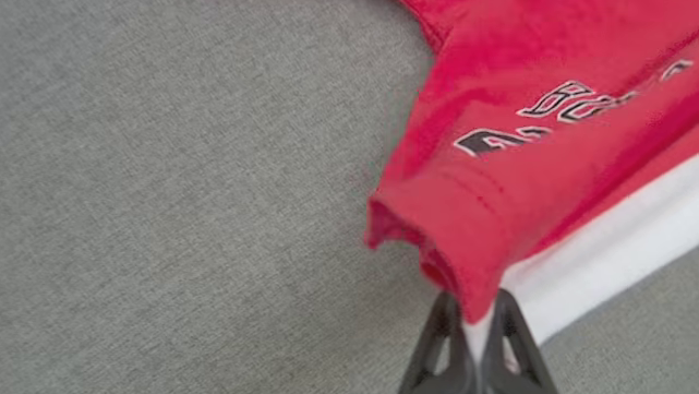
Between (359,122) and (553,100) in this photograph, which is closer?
(553,100)

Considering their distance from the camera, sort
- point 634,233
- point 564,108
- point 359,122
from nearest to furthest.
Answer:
point 634,233 < point 564,108 < point 359,122

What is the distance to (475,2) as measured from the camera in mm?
224

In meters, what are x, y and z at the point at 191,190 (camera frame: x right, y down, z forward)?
(-0.057, -0.002, 0.223)

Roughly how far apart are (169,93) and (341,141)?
0.218ft

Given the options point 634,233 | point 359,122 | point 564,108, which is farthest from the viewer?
point 359,122

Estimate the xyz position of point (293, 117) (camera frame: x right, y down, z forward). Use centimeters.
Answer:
(-2.1, -3.1, 22.8)

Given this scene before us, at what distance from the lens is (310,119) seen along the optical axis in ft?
0.746

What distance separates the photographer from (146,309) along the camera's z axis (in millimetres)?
215

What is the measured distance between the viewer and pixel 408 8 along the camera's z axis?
236 millimetres

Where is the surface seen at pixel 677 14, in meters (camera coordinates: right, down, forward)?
(0.138, -0.079, 0.208)

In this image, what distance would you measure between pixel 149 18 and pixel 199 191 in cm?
7.2

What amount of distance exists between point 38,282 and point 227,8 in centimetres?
12.3

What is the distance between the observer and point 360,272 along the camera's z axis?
0.714ft

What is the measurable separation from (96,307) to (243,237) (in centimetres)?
5.5

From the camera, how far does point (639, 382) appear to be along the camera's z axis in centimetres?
22.0

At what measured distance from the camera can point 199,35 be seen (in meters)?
0.234

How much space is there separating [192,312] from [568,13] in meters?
0.188

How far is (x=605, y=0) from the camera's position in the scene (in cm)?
21.3

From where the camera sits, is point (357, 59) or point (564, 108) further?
point (357, 59)

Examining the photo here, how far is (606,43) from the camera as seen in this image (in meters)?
0.210

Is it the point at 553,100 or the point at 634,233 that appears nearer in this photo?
the point at 634,233
